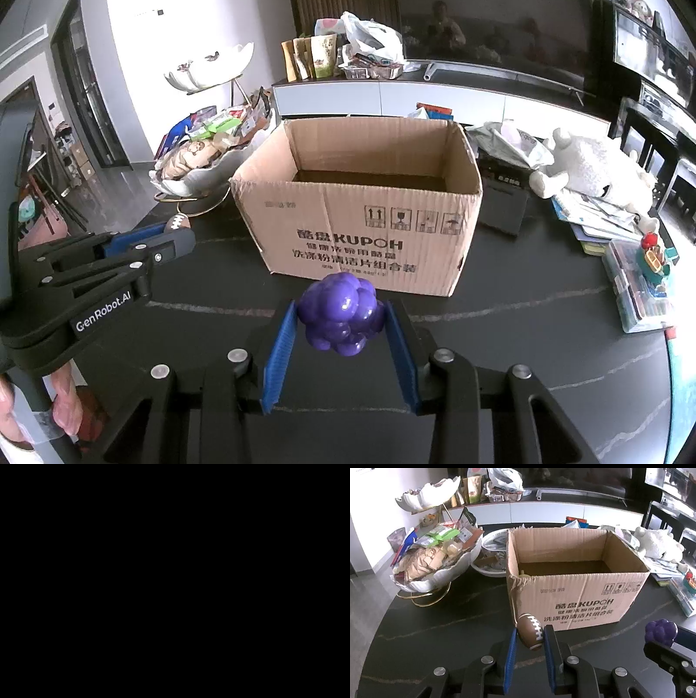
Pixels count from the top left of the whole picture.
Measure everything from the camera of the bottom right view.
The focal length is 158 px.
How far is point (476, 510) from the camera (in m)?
1.222
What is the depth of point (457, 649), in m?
0.279
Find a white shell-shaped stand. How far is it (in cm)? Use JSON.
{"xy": [437, 564], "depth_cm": 29.2}
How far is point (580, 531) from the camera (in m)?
0.306
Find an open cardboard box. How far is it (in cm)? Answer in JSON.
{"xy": [580, 598], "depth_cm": 23.3}
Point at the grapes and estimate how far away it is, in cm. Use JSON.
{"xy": [660, 631], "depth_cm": 10.5}
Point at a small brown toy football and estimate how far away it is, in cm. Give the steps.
Position in the image: (530, 631)
Endpoints: (521, 614), (538, 647)
Size in pixels = sqrt((538 - 521)**2 + (647 - 614)**2) = 37 px
Actual size ~ 2.9 cm
Distance = focal length * actual size / size in pixels = 158 * 2.9 / 37 = 12.4 cm
